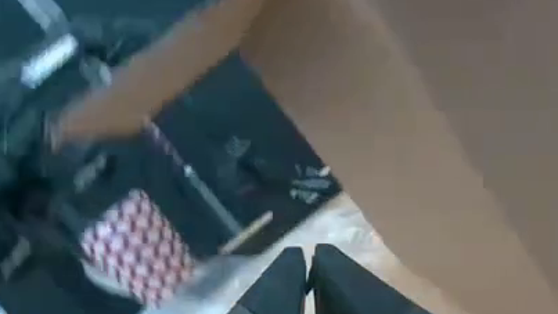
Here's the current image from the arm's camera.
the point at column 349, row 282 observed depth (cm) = 8.1
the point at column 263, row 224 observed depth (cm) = 77.6
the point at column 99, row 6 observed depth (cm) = 76.6
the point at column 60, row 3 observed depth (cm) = 75.9
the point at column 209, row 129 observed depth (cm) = 77.7
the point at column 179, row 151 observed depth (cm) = 77.2
